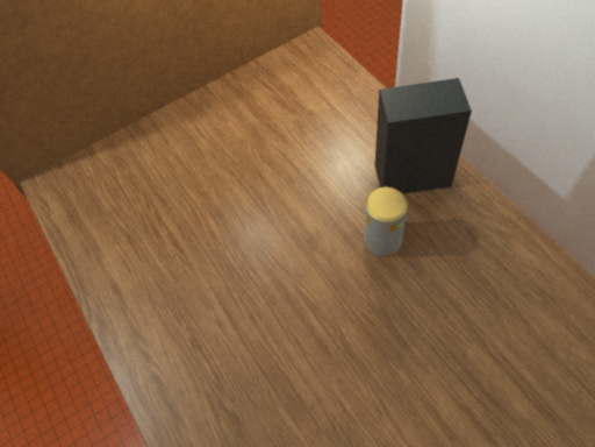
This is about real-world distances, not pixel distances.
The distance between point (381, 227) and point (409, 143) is 14.7 cm.
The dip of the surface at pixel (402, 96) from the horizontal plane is 0 deg.
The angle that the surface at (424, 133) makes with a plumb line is 0 deg.
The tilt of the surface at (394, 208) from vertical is 89 deg.
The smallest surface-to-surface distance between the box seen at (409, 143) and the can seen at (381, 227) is 6.0 cm.
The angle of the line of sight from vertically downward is 32 deg.
